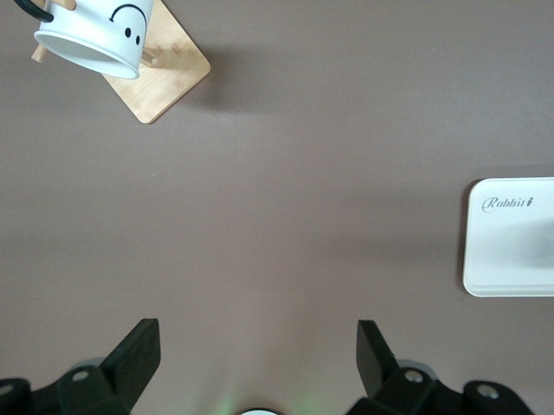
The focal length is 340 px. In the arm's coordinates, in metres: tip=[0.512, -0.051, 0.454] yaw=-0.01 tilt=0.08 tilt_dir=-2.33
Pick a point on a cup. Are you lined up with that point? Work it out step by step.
Cup: at (99, 35)
Where the gripper would land: (287, 208)
Gap right in the image ≈ -0.160 m
Gap up in the image ≈ 0.205 m
Image right, in the arm's axes = (cos(yaw), sin(yaw)) = (cos(-0.01), sin(-0.01)) = (1.000, -0.010)
Image up, in the arm's axes = (-sin(yaw), cos(yaw)) = (0.010, 1.000)
Move = gap right × image right + gap up × image up = -0.160 × (1.000, -0.010) + 0.205 × (0.010, 1.000) = (-0.158, 0.207) m
New position = tip + move = (0.512, -0.051) + (-0.158, 0.207) = (0.354, 0.156) m
Distance to move = √((-0.158)² + 0.207²) = 0.260 m
Lined up (within 0.02 m)? 0.260 ≥ 0.02, so no
